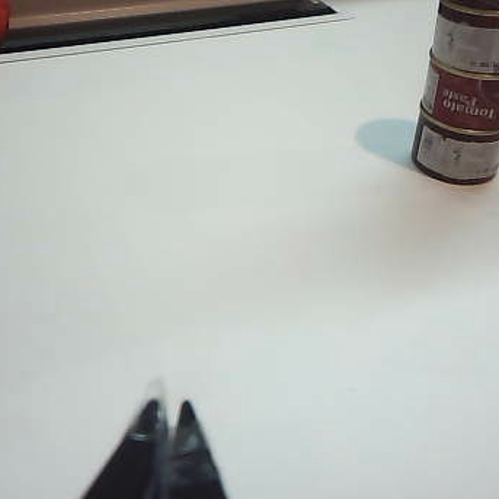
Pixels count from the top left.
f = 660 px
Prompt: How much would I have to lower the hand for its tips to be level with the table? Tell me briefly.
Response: To bring its tips level with the table, the hand must descend 13.8 centimetres.

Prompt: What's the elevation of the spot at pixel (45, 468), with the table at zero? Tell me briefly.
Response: Measured up from the table, the spot at pixel (45, 468) is at 0.0 centimetres.

